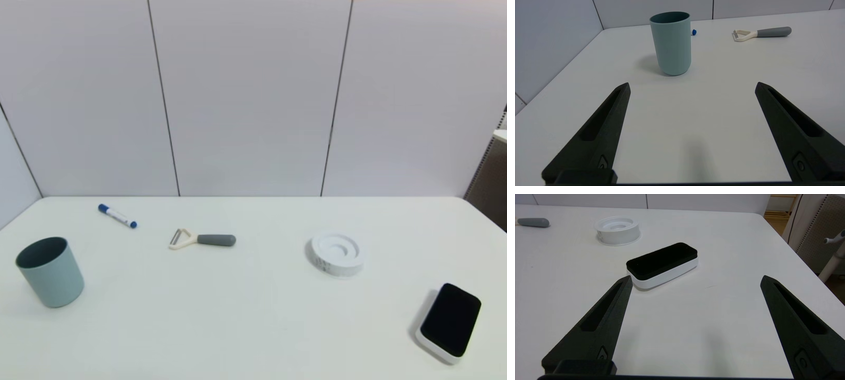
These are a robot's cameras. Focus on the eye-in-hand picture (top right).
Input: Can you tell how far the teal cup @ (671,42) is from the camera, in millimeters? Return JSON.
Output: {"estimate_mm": 285}
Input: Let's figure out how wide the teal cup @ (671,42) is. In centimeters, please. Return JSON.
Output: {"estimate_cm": 6.7}
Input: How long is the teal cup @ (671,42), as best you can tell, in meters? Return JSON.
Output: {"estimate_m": 0.122}
